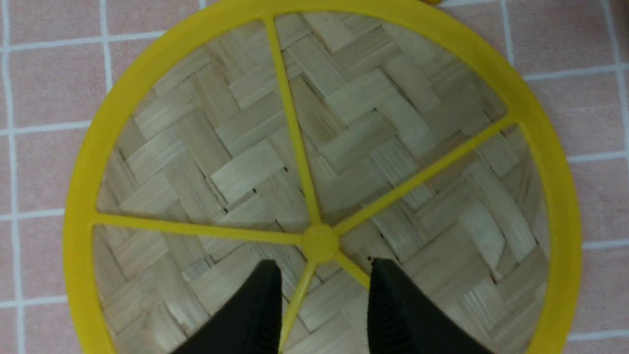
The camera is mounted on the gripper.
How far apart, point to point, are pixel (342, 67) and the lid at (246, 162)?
5.6 centimeters
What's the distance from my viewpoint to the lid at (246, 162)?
17.6 centimeters
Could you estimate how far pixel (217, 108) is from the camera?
18.2 centimeters
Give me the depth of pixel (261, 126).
17.8 centimeters
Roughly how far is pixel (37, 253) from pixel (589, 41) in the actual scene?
27.2 centimeters
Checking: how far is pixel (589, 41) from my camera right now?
20.9 centimeters
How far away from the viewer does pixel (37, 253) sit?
20.0 centimeters
